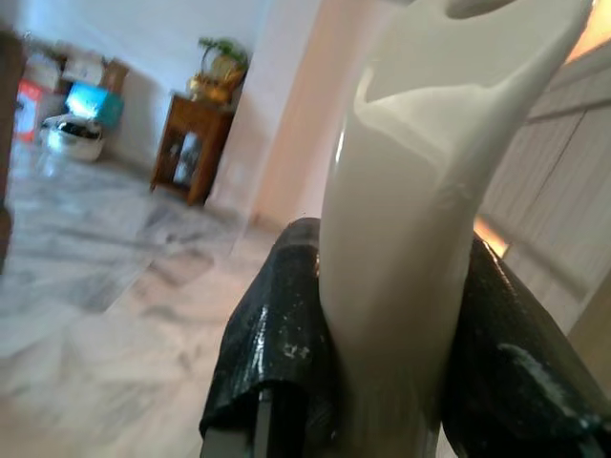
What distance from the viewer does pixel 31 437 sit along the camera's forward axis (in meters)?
0.874

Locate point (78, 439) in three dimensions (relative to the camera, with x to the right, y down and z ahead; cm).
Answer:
(-52.8, 50.0, 90.6)

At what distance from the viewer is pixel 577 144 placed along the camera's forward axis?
873mm

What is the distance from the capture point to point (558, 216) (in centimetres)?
84.5

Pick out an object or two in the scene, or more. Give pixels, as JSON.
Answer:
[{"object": "dustpan handle", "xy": [410, 218]}]

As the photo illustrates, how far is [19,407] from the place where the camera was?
93.0 cm

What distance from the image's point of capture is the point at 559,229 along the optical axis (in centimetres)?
82.1

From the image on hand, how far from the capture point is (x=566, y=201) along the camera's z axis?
0.836m

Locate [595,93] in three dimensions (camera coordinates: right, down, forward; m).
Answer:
(0.643, -0.291, 0.856)

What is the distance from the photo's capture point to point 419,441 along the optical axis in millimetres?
65

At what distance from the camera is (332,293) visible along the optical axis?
58 mm
